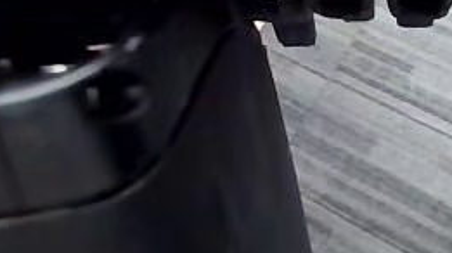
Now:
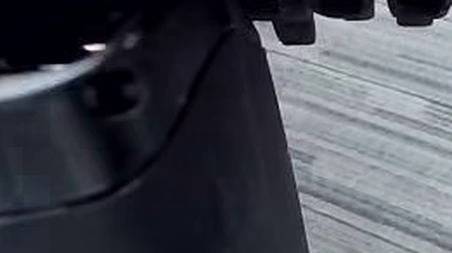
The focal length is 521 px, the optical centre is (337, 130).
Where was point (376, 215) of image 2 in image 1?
out of view
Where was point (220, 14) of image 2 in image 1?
on the gripper
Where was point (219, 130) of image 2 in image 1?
on the gripper
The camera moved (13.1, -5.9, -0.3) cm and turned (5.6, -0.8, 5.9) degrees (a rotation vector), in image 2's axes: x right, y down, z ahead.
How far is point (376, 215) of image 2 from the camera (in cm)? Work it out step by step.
Same point in image 1: out of view, so can't triangulate
Depth by eye ≈ 62.6 cm
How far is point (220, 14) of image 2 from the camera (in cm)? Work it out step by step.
Same point in image 1: it moves with the camera, so can't triangulate
Depth by eye ≈ 6.3 cm
